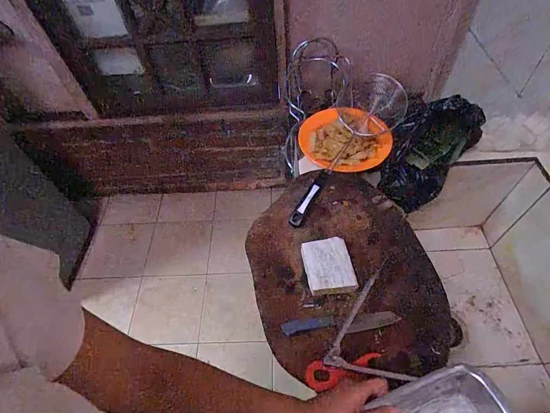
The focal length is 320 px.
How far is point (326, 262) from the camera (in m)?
0.540
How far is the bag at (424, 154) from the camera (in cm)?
69.8
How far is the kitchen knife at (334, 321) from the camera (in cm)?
51.1
